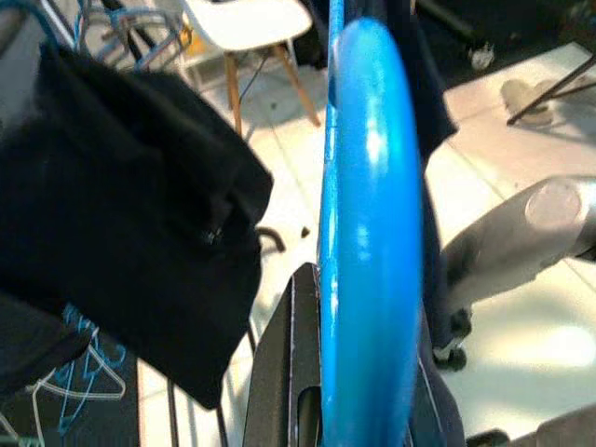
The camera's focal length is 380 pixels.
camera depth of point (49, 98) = 37.3 cm
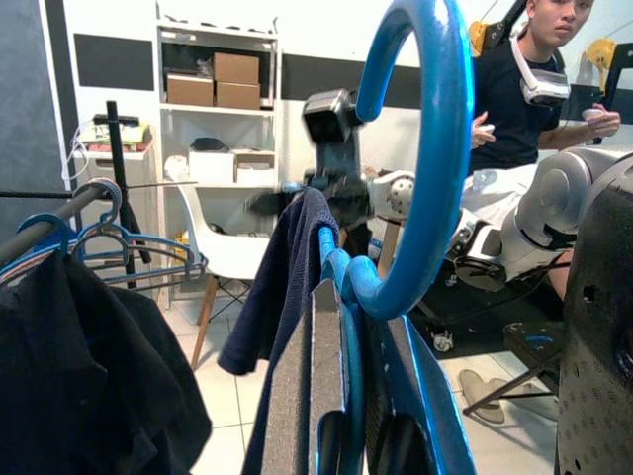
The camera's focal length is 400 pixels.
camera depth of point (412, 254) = 6.0 cm
